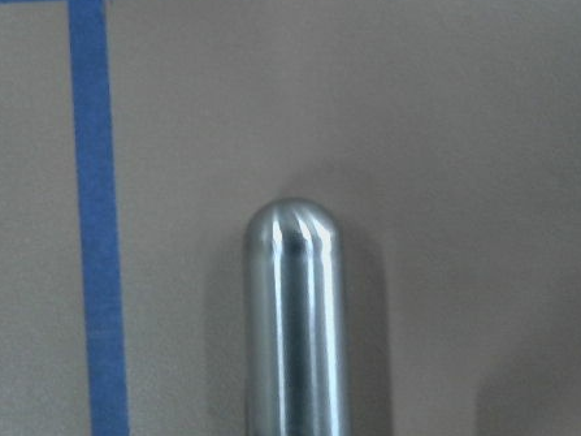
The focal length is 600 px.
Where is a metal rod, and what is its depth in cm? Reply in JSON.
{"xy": [298, 406], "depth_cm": 14.9}
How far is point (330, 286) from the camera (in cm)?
15.2
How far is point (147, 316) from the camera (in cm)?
15.8
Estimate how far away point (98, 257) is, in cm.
15.8
